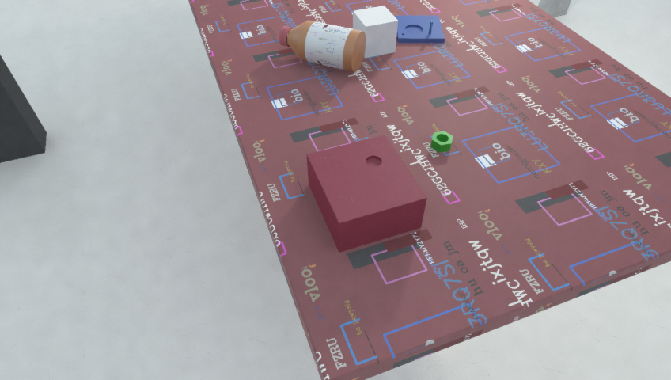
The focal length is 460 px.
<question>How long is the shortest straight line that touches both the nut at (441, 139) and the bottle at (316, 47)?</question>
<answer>18.0 cm.</answer>
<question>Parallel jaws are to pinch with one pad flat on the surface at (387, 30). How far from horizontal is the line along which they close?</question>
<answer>0 deg.</answer>
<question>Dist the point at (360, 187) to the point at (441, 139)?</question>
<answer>18.2 cm.</answer>
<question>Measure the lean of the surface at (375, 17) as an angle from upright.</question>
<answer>90 deg.</answer>
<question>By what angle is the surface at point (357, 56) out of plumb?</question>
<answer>0 deg.</answer>
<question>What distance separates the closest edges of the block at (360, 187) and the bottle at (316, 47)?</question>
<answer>19.6 cm.</answer>
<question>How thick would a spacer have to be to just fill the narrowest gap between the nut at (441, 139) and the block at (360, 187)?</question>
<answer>7.5 cm.</answer>
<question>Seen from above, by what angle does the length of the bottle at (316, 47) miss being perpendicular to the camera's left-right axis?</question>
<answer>67 deg.</answer>
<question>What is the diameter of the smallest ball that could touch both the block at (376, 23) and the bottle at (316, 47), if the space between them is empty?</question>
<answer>0.4 cm.</answer>
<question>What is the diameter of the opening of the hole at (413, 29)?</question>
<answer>3.2 cm.</answer>
